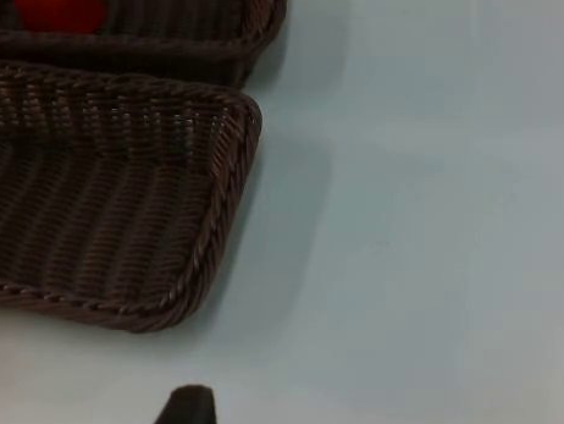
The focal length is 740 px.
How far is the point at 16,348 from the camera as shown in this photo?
0.45m

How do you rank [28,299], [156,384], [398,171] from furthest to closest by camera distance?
1. [398,171]
2. [156,384]
3. [28,299]

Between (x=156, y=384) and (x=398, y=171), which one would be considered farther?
(x=398, y=171)

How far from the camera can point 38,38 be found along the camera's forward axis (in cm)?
54.0

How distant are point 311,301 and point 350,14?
30.9 cm

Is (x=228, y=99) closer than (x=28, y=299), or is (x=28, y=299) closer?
(x=28, y=299)

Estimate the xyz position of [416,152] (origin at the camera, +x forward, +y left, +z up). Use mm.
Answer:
(549, -98, 43)

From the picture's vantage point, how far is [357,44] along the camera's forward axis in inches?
25.07

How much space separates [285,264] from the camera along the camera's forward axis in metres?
0.48

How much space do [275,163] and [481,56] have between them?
0.20m

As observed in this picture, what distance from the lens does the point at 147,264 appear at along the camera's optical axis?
46.9 centimetres

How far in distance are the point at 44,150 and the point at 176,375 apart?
212mm

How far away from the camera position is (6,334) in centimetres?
45.4

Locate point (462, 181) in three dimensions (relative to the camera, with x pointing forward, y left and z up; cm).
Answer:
(52.8, -12.5, 2.1)

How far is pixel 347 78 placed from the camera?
1.991 ft

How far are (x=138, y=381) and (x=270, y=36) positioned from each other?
26.4 cm

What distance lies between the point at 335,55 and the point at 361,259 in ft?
0.71

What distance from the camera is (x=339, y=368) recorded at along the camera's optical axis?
17.01 inches

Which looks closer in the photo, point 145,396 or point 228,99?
point 145,396

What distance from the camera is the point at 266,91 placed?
60.1cm

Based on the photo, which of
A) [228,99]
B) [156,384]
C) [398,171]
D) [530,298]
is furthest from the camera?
[398,171]

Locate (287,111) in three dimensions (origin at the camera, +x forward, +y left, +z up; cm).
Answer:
(58.4, -0.4, 7.8)

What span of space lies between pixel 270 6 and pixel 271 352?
267 millimetres
